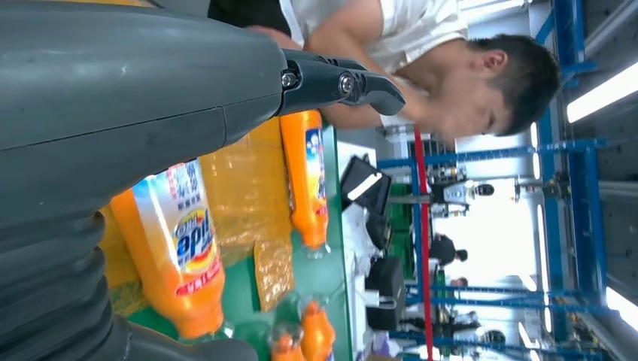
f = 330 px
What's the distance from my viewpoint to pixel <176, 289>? 11.9 inches.
